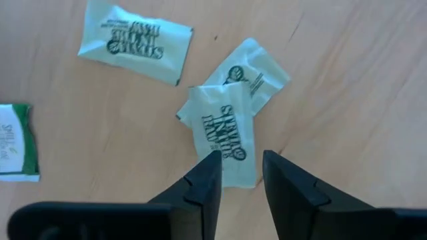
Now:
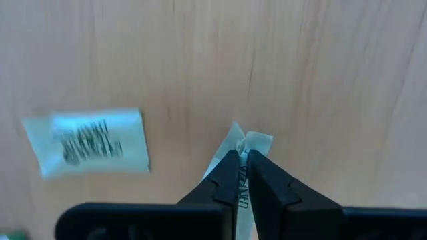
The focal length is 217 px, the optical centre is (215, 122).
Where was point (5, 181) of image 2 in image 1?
[40, 47]
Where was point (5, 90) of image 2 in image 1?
out of view
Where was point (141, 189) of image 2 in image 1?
[162, 97]
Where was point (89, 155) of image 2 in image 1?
[131, 51]
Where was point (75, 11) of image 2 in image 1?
out of view
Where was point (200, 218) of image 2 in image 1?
on the gripper
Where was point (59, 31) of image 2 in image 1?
out of view
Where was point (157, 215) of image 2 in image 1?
on the gripper
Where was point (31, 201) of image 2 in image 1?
[55, 75]
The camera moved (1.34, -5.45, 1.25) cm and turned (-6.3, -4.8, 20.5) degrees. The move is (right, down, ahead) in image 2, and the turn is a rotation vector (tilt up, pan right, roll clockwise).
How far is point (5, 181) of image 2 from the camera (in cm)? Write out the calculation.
In image 1: (40, 47)
Lens distortion: small
Without the rotation = (40, 47) rotated by (6.3, 4.8, -20.5) degrees = (45, 87)
Parallax in y = 87 - 181 = -94 px
Pixels from centre = 87 - 122 = -35 px
Depth = (focal length · move down - pixels from centre · move ahead) / parallax = (217 · (-5.45) - (-35) · 1.25) / (-94) = (-1182.65 - (-43.75)) / (-94) = -1138.9 / (-94) = 12.1 cm
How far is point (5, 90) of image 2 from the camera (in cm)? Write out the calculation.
In image 1: out of view, so can't triangulate
Depth by eye ≈ 10.6 cm
